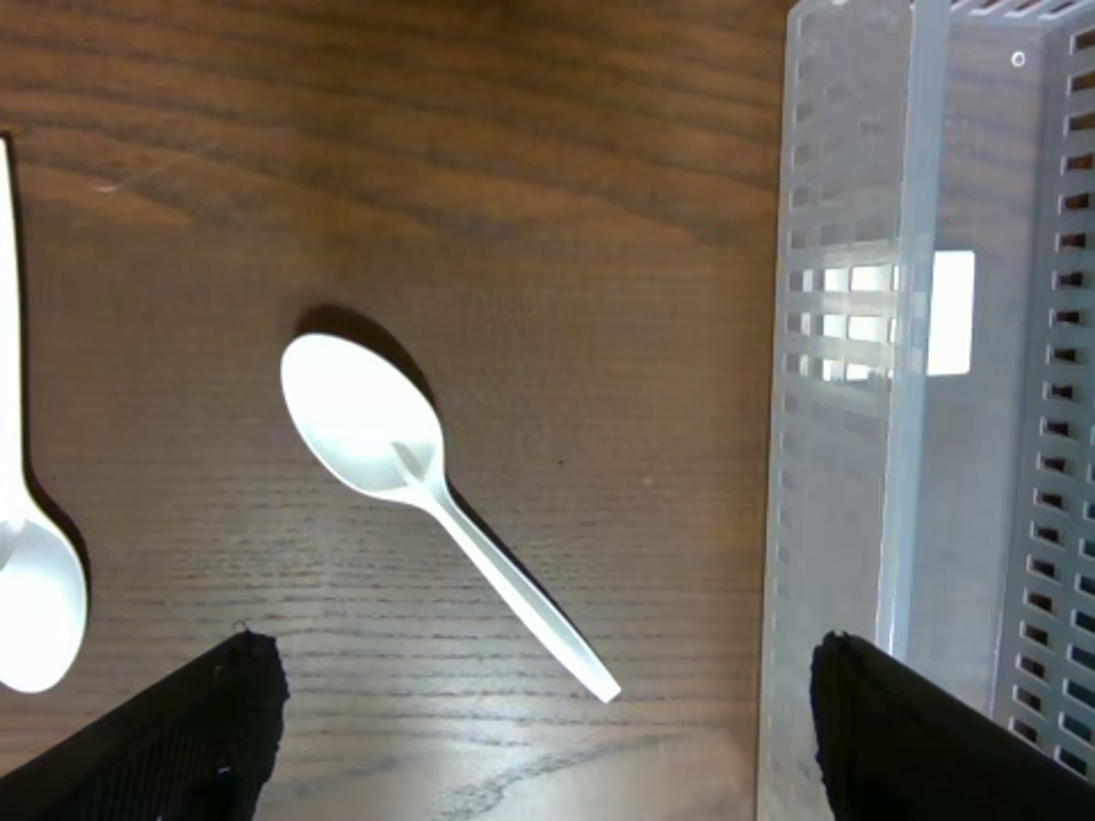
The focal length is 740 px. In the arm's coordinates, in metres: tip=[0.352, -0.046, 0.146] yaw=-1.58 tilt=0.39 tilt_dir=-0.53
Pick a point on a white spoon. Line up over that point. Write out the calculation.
White spoon: at (402, 466)
Going straight down, the gripper lands at: (443, 458)
Gap right in the image ≈ -0.013 m
Gap up in the image ≈ -0.002 m
Image right, in the arm's axes = (cos(yaw), sin(yaw)) = (cos(-1.58), sin(-1.58)) = (-0.009, -1.000)
Image up, in the arm's axes = (-sin(yaw), cos(yaw)) = (1.000, -0.009)
Move = gap right × image right + gap up × image up = -0.013 × (-0.009, -1.000) + (-0.002) × (1.000, -0.009) = (-0.002, 0.013) m
Goal = tip + move = (0.352, -0.046) + (-0.002, 0.013) = (0.350, -0.033) m
Length of the move = √((-0.002)² + 0.013²) = 0.013 m
Lined up before the move (within 0.02 m)? 0.013 < 0.02, so yes
